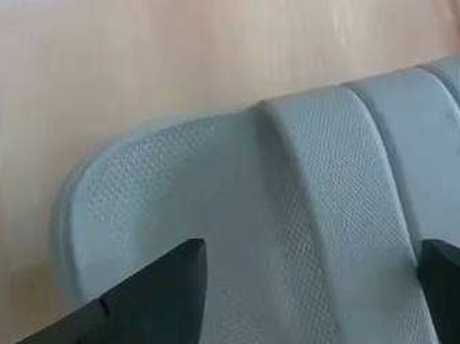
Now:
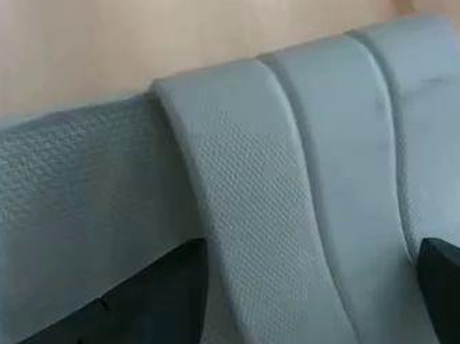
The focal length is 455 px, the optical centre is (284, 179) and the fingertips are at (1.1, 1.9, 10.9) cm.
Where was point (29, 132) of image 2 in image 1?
[167, 135]
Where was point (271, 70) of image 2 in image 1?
[358, 96]
